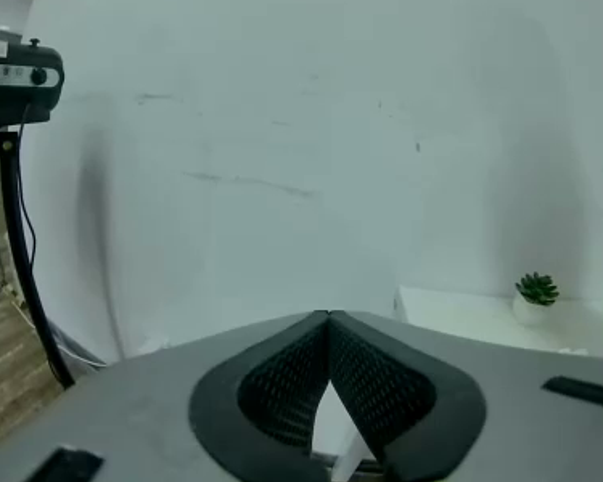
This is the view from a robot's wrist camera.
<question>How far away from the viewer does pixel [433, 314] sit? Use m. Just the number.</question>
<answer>0.351</answer>
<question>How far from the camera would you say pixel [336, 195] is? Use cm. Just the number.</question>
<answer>40.4</answer>
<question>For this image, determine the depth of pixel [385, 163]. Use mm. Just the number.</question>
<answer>371</answer>
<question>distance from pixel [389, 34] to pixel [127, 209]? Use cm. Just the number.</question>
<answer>65.5</answer>
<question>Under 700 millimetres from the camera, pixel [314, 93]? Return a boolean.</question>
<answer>True</answer>
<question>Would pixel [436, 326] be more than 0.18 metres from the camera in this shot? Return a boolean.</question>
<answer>True</answer>
